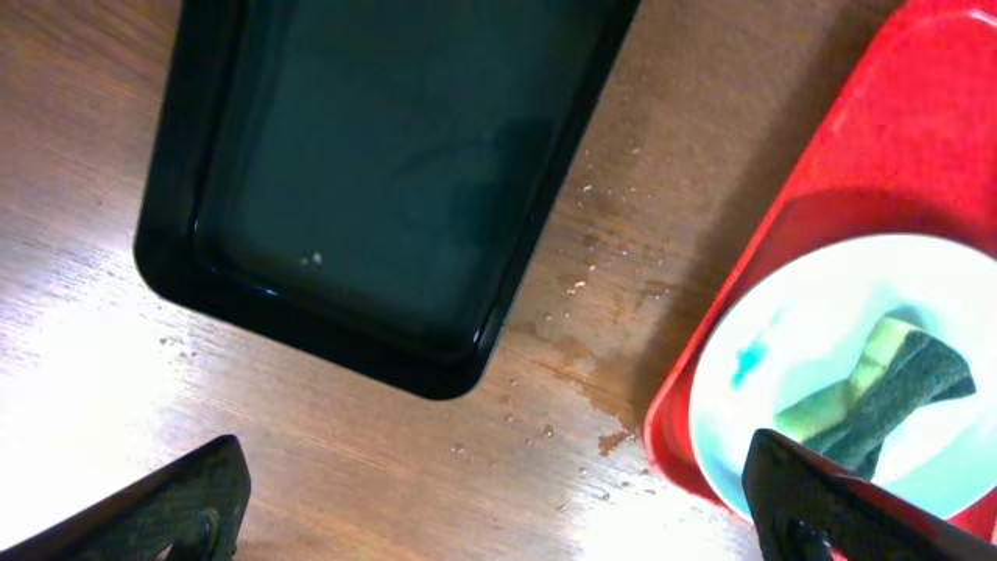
Query: Which side of the fingers is the white plate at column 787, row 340 on, and how far over? Answer in cm.
Result: right: 16.5 centimetres
Query: Compute the depth of the white plate in camera coordinates. Answer in cm.
Result: ~28.7 centimetres
